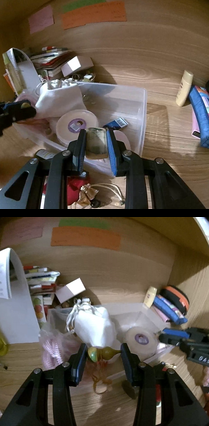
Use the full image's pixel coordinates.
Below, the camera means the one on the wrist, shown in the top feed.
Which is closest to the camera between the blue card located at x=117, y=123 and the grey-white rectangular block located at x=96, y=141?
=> The grey-white rectangular block is closer.
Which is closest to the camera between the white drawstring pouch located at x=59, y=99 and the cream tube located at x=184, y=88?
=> The white drawstring pouch is closer.
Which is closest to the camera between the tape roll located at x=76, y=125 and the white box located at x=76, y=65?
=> The tape roll is closer.
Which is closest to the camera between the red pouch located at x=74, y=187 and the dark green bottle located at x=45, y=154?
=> The red pouch is closer.
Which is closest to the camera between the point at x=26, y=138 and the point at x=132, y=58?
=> The point at x=26, y=138 is closer.
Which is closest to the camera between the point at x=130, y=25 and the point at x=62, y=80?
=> The point at x=130, y=25 is closer.
